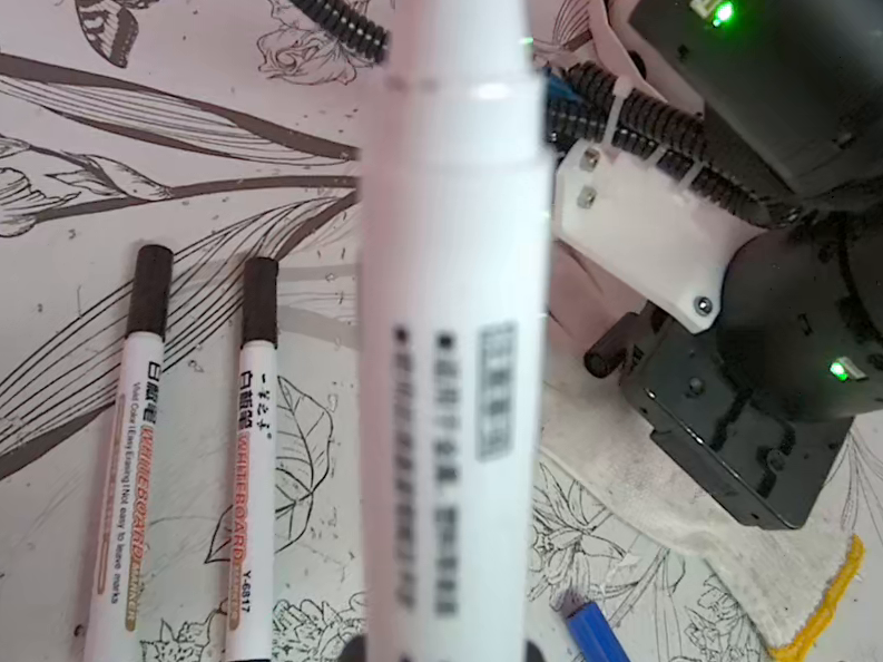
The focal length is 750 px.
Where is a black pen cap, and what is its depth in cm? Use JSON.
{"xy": [157, 264], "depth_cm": 27.8}
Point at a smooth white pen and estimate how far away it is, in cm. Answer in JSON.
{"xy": [453, 153], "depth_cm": 4.7}
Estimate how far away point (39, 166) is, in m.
0.29
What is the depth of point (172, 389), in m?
0.27
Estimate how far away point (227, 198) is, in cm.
31.3
